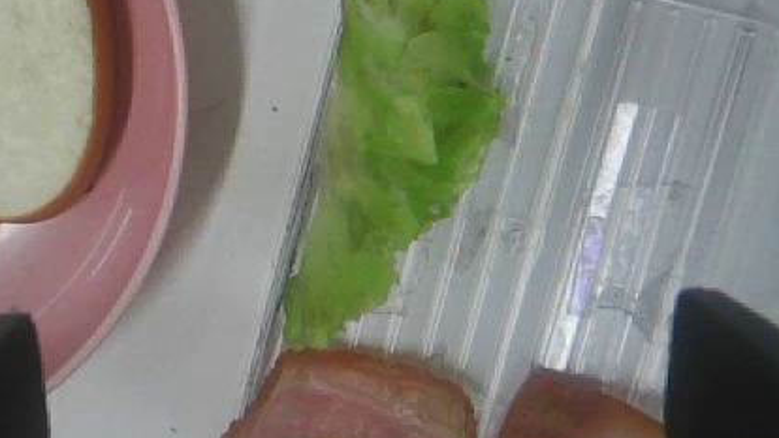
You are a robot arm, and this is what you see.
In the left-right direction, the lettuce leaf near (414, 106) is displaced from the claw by 1.6 cm right.
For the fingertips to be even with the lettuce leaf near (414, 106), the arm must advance 7.3 cm.
